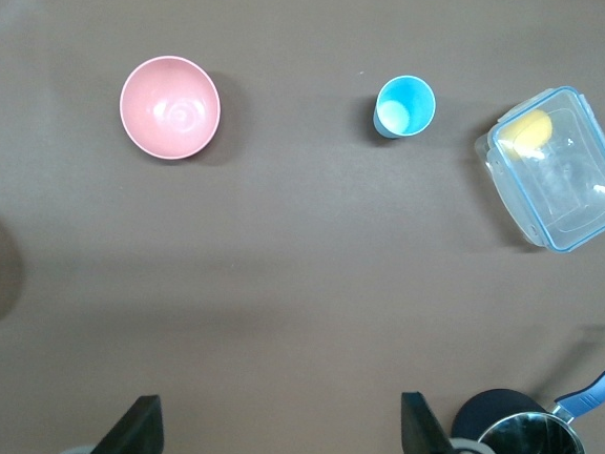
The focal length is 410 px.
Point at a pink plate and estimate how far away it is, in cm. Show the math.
Position in the image: (171, 107)
Edges: (133, 71), (206, 144)
Size in the image = √((206 − 133)² + (144 − 71)²) = 103 px
Actual size ≈ 13.3 cm
Depth = focal length × actual size ÷ size in the image = 410 × 13.3 ÷ 103 = 52.9 cm
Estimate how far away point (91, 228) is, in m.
0.609
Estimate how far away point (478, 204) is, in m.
0.627
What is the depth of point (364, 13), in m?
0.593
